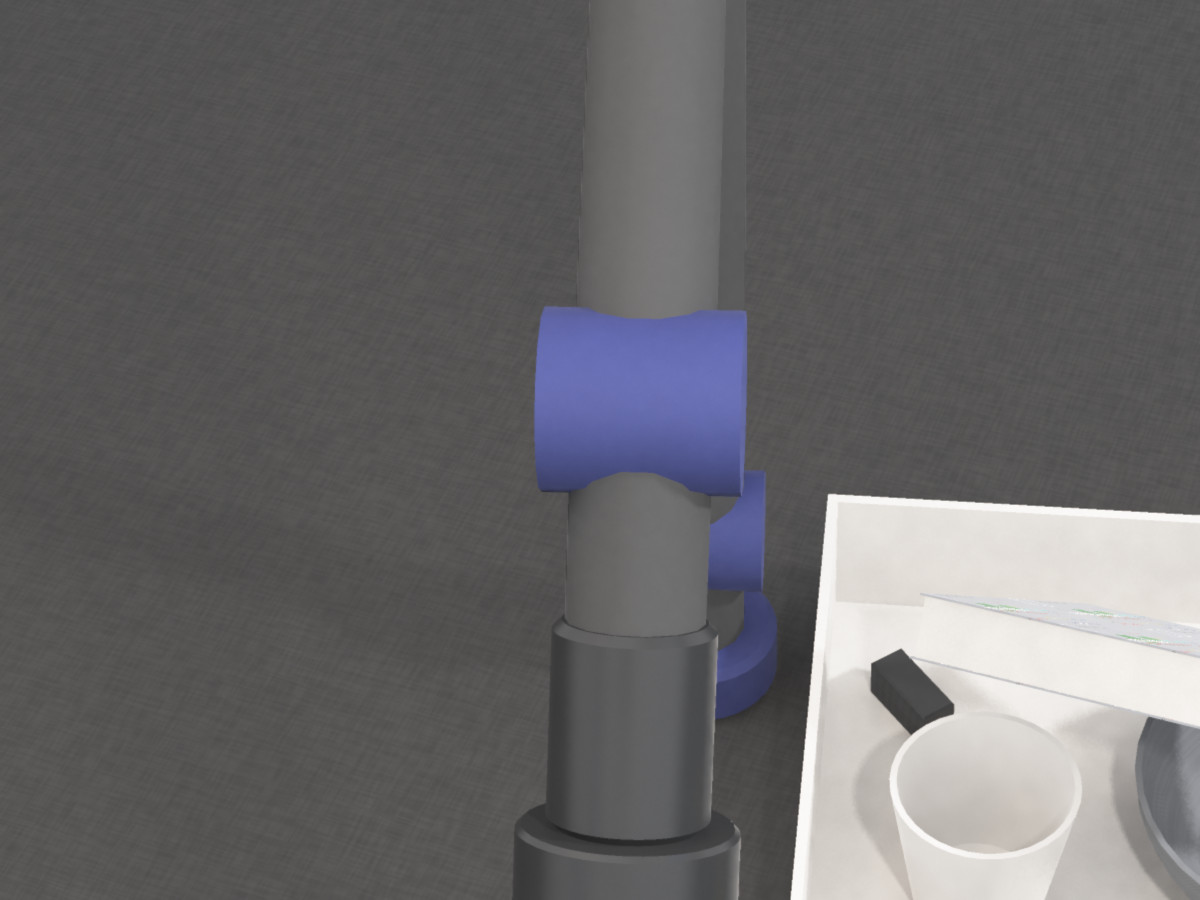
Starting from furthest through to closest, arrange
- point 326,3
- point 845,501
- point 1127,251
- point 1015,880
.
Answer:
point 326,3
point 1127,251
point 845,501
point 1015,880

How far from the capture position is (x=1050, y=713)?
1.63 meters

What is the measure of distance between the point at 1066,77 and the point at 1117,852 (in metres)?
0.59

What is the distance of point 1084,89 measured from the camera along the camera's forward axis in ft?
6.51

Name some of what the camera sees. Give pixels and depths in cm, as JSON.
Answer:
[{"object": "block", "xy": [908, 692], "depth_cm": 161.5}]

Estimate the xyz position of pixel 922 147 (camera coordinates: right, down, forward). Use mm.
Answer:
(189, -177, 1951)

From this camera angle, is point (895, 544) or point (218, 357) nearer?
point (895, 544)

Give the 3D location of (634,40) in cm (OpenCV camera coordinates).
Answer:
(1.1, -13.1, 106.3)

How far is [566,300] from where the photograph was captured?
186.5 centimetres

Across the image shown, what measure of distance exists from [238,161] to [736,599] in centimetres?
50.9

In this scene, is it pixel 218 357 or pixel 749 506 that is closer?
pixel 749 506

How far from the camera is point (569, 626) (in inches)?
41.02

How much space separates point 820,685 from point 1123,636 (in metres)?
0.17

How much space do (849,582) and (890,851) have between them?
0.16 metres

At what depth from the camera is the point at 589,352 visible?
101.7 cm

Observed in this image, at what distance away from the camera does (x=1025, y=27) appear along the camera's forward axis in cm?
202.9

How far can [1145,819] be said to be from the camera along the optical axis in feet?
4.93

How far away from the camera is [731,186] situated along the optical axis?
145.9 centimetres
